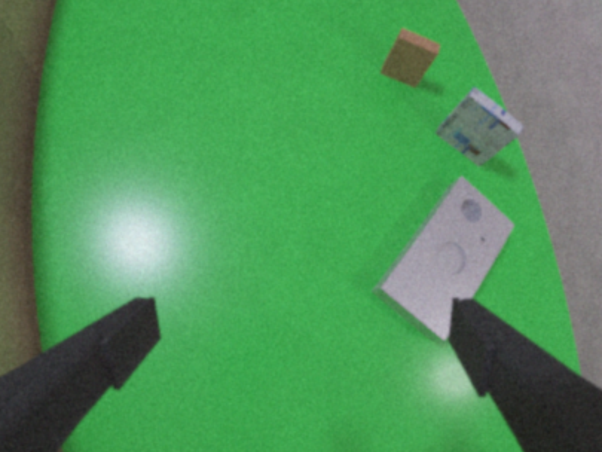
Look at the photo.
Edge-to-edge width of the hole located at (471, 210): 3.0 centimeters
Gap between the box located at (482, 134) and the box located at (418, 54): 6.4 centimeters
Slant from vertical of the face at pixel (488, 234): 89°
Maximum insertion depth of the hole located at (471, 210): 1.8 centimeters
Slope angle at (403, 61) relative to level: 90°
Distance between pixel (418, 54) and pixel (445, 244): 24.3 centimeters
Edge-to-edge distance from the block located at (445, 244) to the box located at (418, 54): 14.9 centimeters
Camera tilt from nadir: 17°
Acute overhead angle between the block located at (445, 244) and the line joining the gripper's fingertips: 51°
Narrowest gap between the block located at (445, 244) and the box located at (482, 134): 5.5 centimeters
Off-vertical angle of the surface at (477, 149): 0°
